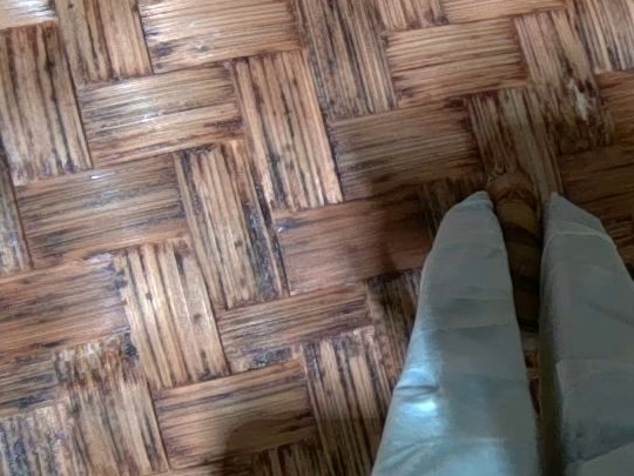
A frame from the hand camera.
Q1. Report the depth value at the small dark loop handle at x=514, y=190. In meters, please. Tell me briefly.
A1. 0.150 m.

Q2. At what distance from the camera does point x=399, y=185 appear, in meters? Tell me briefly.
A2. I'd estimate 0.151 m.

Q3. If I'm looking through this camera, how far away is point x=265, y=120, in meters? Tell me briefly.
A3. About 0.151 m from the camera.

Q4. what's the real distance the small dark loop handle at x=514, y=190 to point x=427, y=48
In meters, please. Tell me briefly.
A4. Somewhere around 0.034 m.

